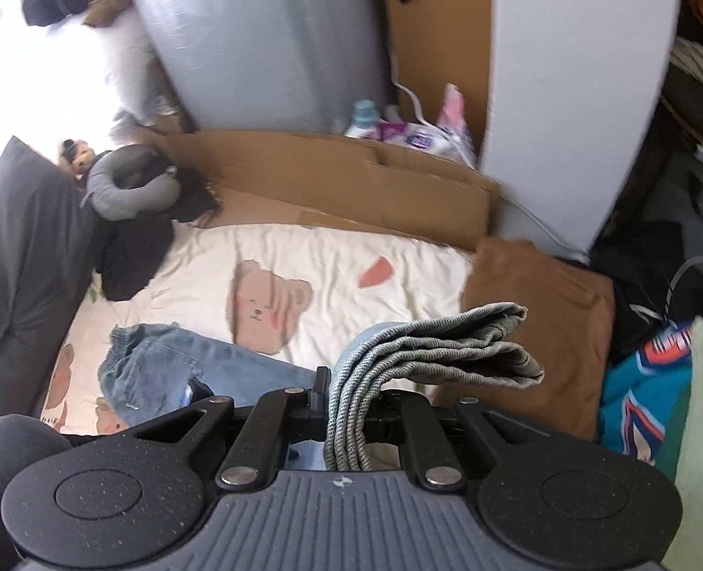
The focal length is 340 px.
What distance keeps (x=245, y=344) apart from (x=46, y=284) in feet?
2.092

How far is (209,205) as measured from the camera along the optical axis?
0.883 metres

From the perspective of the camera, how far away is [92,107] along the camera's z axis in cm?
68.2

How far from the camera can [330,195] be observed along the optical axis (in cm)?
74.8

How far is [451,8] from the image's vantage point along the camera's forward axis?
50.6 cm

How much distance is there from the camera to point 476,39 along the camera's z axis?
0.534 metres

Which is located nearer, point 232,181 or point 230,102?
point 230,102

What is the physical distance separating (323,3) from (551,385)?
0.753 meters

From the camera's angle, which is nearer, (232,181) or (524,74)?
(524,74)

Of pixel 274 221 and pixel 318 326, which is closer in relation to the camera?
pixel 318 326

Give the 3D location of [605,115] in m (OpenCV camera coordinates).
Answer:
(0.340, -0.230, 0.328)

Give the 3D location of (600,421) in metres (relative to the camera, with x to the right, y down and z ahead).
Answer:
(0.366, 0.194, 0.378)

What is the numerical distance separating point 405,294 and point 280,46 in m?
0.528

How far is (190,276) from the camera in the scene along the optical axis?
762mm

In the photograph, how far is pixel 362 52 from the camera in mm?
638

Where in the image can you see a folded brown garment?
[535, 322]

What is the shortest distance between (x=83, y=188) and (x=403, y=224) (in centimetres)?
87.3

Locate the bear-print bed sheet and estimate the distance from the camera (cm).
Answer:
[325, 266], 71.2 cm

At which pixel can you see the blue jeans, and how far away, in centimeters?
(161,373), 61.2 centimeters

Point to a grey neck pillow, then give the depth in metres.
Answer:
[129, 186], 0.811 metres

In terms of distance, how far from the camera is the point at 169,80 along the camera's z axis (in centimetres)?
67.8
